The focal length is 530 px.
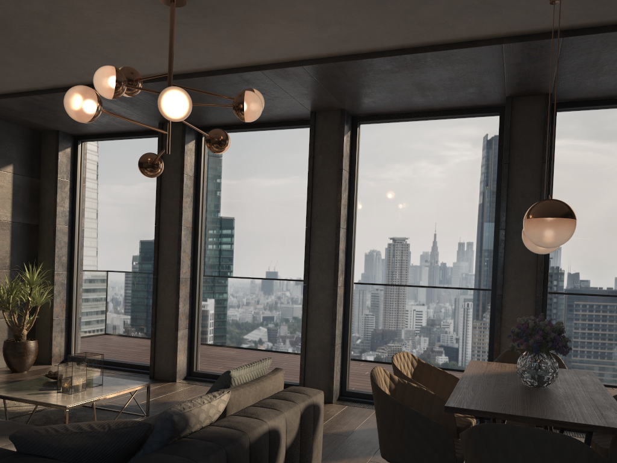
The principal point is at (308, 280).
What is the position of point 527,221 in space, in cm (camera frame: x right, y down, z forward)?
(106, -28, 258)

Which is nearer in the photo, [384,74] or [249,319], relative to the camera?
[384,74]

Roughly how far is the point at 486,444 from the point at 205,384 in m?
4.53

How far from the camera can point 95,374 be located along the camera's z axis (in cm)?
441

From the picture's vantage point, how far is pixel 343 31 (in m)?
3.76

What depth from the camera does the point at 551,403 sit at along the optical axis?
8.37 ft

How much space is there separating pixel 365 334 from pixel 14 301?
4.22 meters

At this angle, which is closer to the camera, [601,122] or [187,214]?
[601,122]

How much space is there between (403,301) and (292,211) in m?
1.58

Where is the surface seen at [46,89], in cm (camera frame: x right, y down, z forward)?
(-262, -191, 532)

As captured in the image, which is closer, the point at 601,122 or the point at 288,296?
the point at 601,122

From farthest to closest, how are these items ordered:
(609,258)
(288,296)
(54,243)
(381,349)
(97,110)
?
(54,243), (288,296), (381,349), (609,258), (97,110)

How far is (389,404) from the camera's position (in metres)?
2.66

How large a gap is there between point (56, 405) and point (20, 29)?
279 centimetres

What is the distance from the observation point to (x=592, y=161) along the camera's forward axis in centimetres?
485

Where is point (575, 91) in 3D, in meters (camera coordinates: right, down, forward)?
(2.32, -1.64, 4.63)

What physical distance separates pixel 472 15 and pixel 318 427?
2.83m

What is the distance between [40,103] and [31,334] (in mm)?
2969

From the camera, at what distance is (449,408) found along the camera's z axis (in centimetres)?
240

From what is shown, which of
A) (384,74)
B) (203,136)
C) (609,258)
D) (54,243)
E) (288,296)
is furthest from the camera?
(54,243)

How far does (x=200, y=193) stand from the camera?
6332mm

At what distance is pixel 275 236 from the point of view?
6.02 meters

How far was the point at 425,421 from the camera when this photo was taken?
257 cm
